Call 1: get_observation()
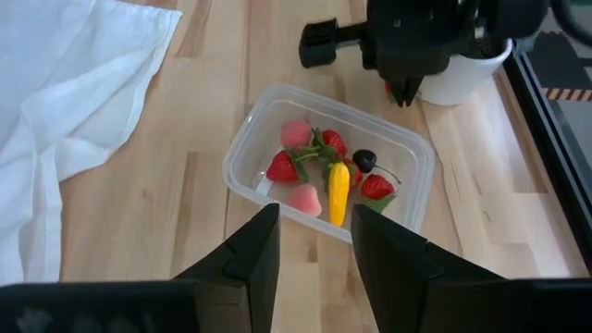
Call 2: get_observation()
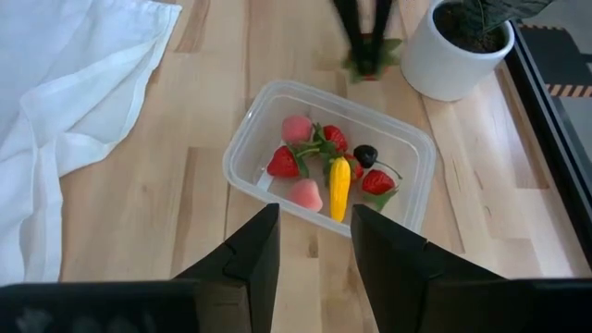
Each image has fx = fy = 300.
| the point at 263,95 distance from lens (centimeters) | 28.6 |
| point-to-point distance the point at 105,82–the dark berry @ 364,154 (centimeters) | 28.7 |
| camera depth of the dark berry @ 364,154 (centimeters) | 30.5 |
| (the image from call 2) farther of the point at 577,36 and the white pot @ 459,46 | point at 577,36 |
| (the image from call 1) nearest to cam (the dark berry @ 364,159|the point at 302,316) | point at 302,316 |
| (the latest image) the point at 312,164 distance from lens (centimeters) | 31.0 |
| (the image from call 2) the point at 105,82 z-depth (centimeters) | 32.3 |
